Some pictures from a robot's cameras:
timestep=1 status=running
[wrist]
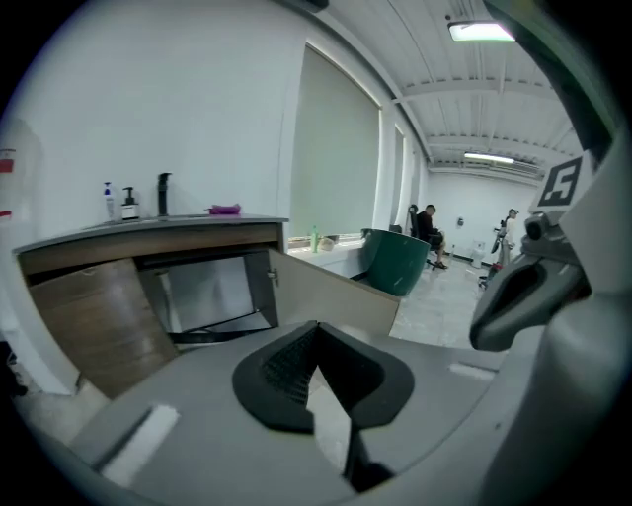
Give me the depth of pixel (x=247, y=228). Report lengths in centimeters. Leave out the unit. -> 37
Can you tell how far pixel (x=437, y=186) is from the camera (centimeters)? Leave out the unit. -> 390
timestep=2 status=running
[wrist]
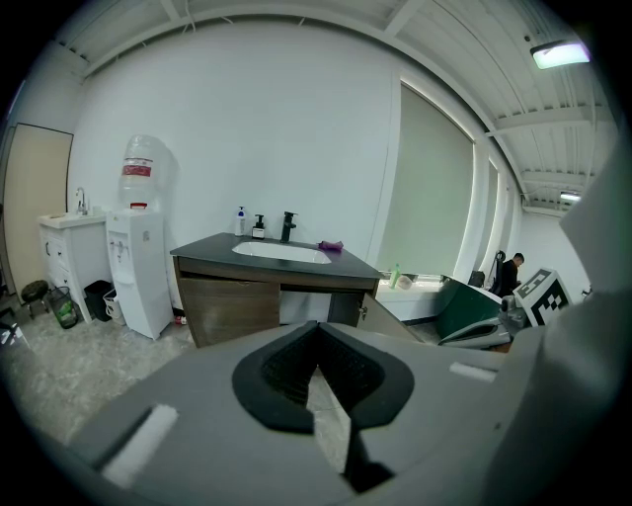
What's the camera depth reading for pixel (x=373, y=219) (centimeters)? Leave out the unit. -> 102
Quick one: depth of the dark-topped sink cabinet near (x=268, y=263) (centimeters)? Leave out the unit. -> 50
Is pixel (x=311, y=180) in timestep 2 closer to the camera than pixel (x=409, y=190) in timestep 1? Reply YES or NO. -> YES
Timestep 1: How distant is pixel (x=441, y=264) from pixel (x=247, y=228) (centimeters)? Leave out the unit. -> 368
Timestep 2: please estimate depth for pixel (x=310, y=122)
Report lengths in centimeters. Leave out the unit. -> 76
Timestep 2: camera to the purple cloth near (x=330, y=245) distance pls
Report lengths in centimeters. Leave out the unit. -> 89
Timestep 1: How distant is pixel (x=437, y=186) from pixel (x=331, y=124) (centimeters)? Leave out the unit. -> 483
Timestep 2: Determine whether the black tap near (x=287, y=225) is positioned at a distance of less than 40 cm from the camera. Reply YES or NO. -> NO
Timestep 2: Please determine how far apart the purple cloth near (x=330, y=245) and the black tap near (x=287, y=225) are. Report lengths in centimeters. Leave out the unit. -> 28
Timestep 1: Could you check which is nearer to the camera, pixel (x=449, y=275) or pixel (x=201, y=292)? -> pixel (x=201, y=292)
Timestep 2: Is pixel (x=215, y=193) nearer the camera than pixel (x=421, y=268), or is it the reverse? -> pixel (x=215, y=193)
